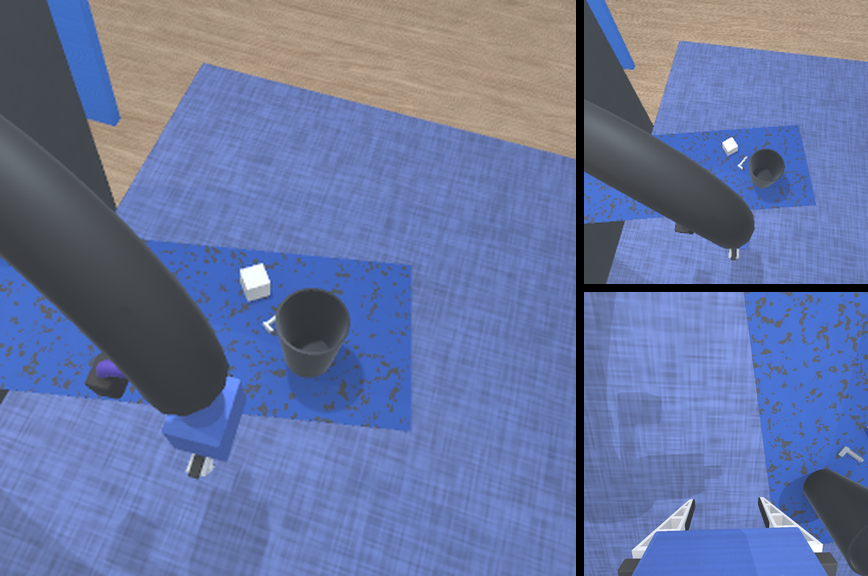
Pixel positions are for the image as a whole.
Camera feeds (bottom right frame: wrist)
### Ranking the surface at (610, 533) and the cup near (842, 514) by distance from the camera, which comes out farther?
the surface at (610, 533)

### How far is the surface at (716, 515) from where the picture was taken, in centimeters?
23.8 cm

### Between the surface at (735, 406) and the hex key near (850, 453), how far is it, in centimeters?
18.2 cm

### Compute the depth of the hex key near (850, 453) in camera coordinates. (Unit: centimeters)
21.1 cm

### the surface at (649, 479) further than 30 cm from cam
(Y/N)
N

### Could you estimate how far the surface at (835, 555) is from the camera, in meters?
0.276 m

